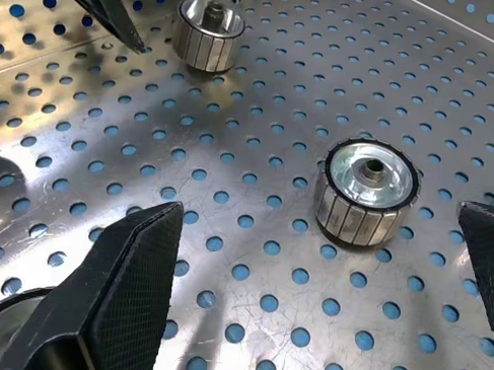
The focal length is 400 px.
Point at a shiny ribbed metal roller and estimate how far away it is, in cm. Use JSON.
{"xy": [368, 182], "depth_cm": 14.4}
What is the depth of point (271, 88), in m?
0.217
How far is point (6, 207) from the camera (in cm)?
15.3
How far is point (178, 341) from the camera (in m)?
0.129
